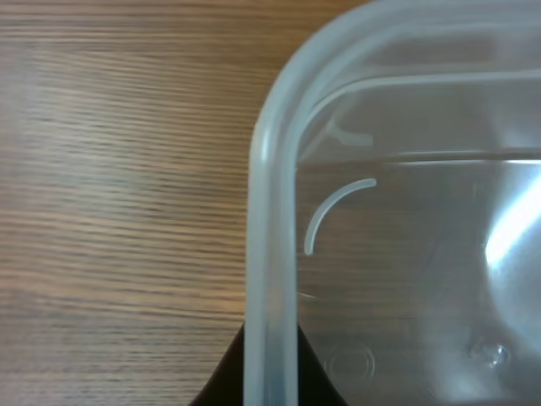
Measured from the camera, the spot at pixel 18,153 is 5.4 in away.
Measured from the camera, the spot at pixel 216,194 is 5.6 in away.
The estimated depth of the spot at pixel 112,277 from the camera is 5.5 in.
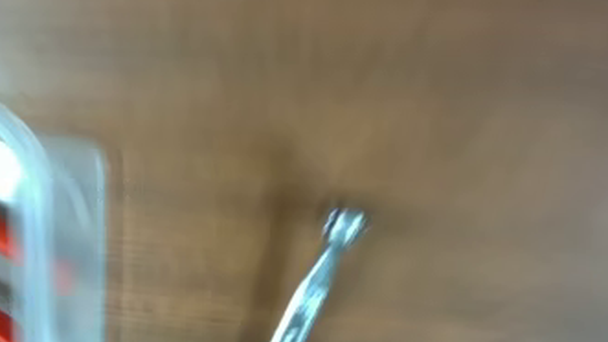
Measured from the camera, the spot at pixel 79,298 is 9.4 in away.
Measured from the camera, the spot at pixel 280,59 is 9.3 in away.
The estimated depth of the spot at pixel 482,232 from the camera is 9.6 in.
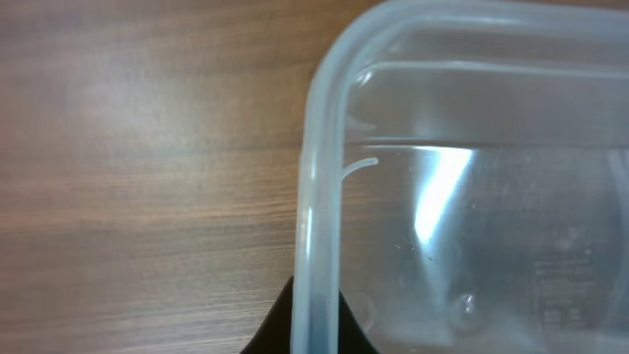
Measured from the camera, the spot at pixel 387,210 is 8.2 in away.
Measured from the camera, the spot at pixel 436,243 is 8.3 in away.
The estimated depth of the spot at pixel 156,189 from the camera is 8.6 in.
